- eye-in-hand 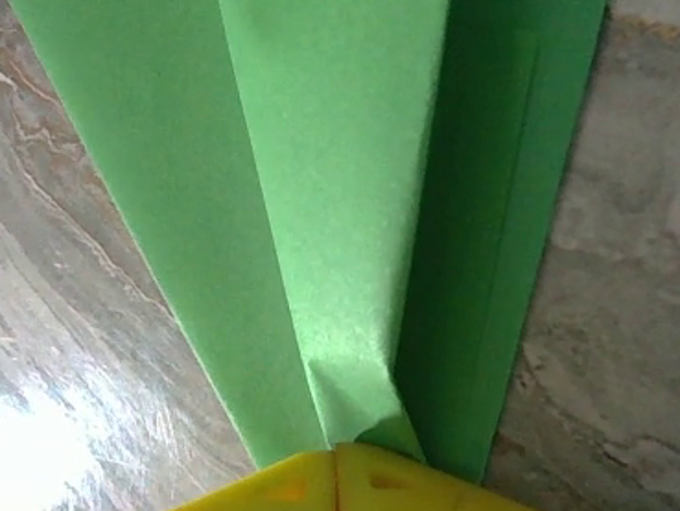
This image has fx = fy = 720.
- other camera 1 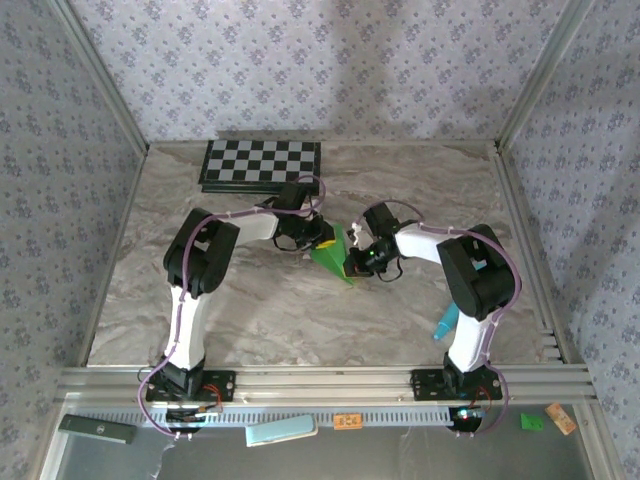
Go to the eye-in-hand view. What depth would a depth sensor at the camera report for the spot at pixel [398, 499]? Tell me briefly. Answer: Approximately 77 millimeters.
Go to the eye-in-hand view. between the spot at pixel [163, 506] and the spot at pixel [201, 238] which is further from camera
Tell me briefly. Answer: The spot at pixel [163, 506], by depth.
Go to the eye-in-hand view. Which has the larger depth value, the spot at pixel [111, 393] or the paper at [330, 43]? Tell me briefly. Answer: the spot at pixel [111, 393]
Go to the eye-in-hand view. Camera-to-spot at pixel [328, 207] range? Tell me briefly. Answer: The depth is 85 millimeters.
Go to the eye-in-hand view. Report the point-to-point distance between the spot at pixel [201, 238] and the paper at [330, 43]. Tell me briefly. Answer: ~36 millimeters
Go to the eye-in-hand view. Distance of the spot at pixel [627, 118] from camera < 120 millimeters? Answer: Yes.
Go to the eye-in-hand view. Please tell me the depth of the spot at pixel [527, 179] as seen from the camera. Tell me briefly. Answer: Estimated at 70 millimeters.
